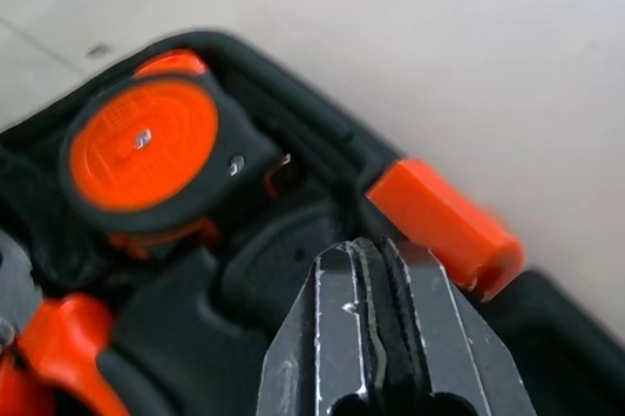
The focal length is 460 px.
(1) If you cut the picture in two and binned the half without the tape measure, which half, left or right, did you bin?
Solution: Right.
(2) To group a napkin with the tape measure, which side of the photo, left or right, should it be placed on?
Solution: Left.
